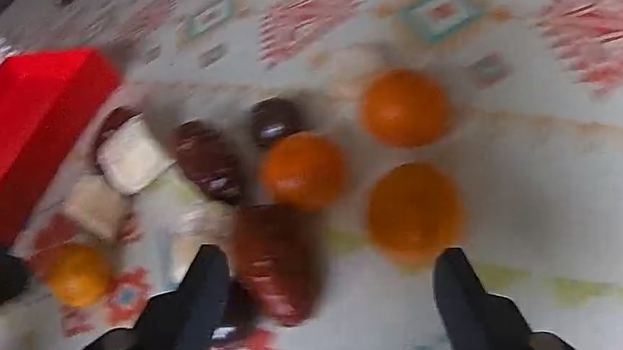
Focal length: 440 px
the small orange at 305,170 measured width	3.5 cm
